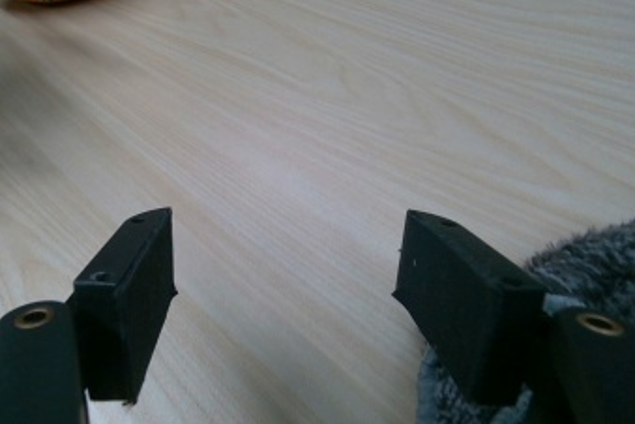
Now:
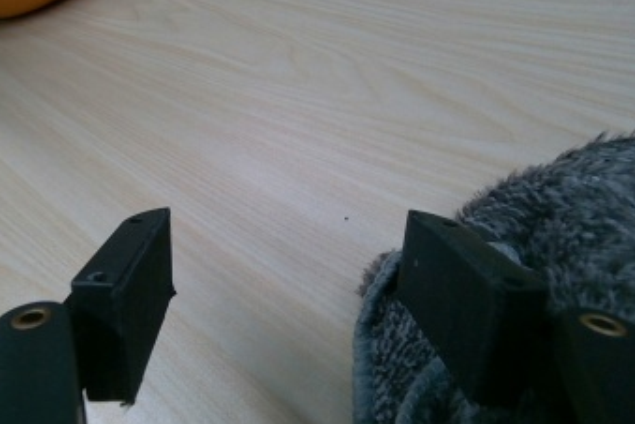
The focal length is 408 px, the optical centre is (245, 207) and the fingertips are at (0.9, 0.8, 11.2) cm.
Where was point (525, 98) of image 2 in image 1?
[582, 146]
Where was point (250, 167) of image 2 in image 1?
[299, 186]
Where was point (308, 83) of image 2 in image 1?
[359, 106]
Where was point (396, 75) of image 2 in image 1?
[450, 108]
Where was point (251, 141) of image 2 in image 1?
[301, 159]
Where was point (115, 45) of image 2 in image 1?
[160, 45]
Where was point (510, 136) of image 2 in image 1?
[567, 183]
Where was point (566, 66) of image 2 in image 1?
[624, 118]
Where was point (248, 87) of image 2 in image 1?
[297, 102]
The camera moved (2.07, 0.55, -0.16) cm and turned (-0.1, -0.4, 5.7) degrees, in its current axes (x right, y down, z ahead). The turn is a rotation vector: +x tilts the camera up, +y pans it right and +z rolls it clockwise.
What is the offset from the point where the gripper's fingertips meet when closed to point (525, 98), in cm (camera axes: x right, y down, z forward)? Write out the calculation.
Same point in image 1: (582, 146)
Lens distortion: small
Corrected for the turn = (582, 146) rotated by (0.1, 0.4, -5.7) degrees = (579, 111)
Parallax in x = 579 - 525 = 54 px
Pixels from centre = 579 - 245 = 334 px
Depth = (focal length × move right - pixels from centre × move ahead) / parallax = (408 × 2.07 - 334 × (-0.16)) / 54 = (844.56 - (-53.44)) / 54 = 898 / 54 = 16.6 cm
Right of the camera = (x - centre x) × depth / focal length = (525 - 245) × 16.6 / 408 = 11.4 cm
Down from the camera = (y - centre y) × depth / focal length = (98 - 207) × 16.6 / 408 = -4.4 cm
From the fingertips = (right, down, depth) - fingertips = (11.4, -4.4, 16.6) - (0.9, 0.8, 11.2) = (10.5, -5.2, 5.4) cm
Is that point where the fingertips would close? no
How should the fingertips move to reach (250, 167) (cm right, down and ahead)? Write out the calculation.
Same point in image 1: (299, 186)
Lens distortion: small
Corrected for the turn = (299, 186) rotated by (0.1, 0.4, -5.7) degrees = (300, 180)
Parallax in x = 300 - 250 = 50 px
Pixels from centre = 300 - 245 = 55 px
Depth = (focal length × move right - pixels from centre × move ahead) / parallax = (408 × 2.07 - 55 × (-0.16)) / 50 = (844.56 - (-8.8)) / 50 = 853.36 / 50 = 17.1 cm
Right of the camera = (x - centre x) × depth / focal length = (250 - 245) × 17.1 / 408 = 0.2 cm
Down from the camera = (y - centre y) × depth / focal length = (167 - 207) × 17.1 / 408 = -1.7 cm
From the fingertips = (right, down, depth) - fingertips = (0.2, -1.7, 17.1) - (0.9, 0.8, 11.2) = (-0.7, -2.5, 5.9) cm
Is that point where the fingertips would close? no
